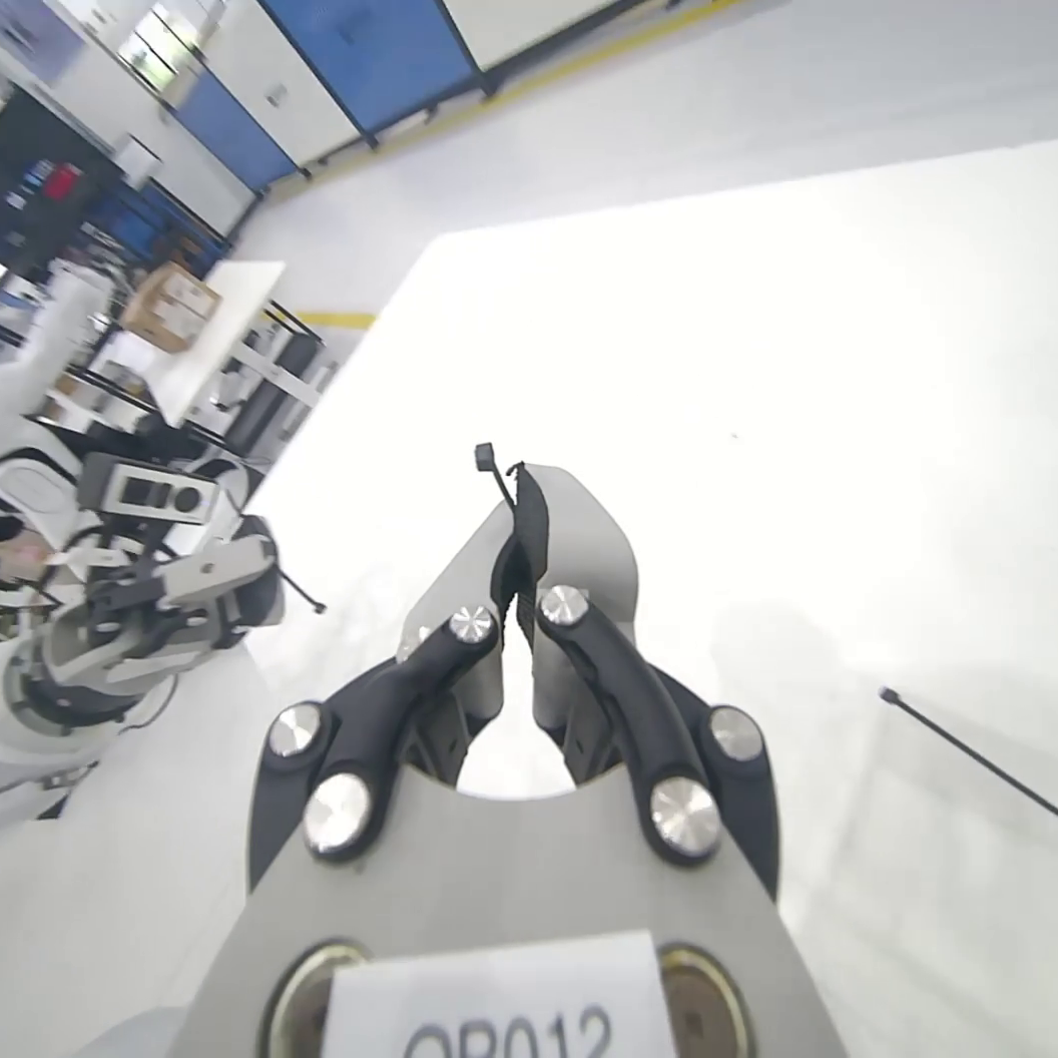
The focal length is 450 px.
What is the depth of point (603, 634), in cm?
8.1
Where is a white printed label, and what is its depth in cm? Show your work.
Pixel: (588, 997)
Edges: (331, 994), (662, 994)
Size in pixels = 662 - 331 = 331 px
Real size ≈ 3.3 cm
Distance from the camera = focal length · real size / size in pixels = 450 · 3.3 / 331 = 4.5 cm
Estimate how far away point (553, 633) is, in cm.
8.3
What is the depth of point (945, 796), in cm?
17.9
